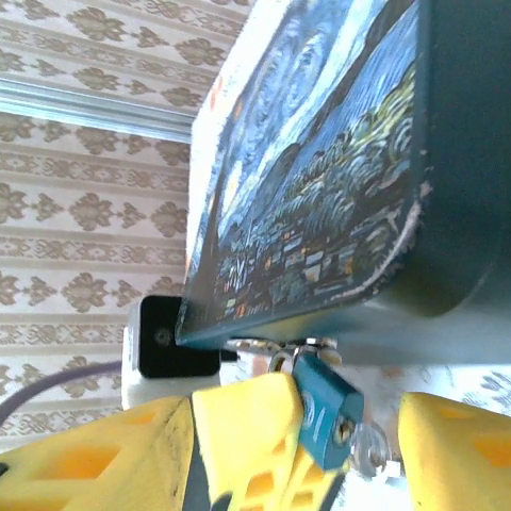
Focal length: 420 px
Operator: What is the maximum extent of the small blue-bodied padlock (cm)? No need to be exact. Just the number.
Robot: 3
